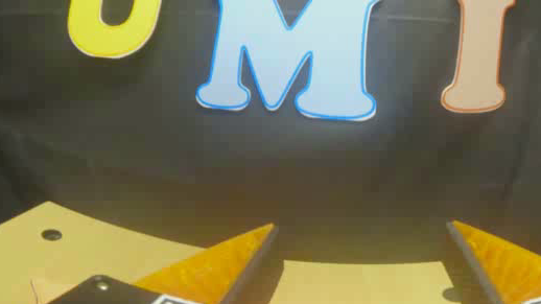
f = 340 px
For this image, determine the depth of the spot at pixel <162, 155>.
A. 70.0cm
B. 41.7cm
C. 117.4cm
A
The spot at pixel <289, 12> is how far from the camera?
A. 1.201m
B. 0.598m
B
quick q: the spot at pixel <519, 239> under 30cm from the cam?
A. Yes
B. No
B
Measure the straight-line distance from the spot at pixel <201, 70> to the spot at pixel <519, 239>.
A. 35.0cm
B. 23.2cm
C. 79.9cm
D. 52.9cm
C
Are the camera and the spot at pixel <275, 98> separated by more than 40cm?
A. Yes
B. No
A
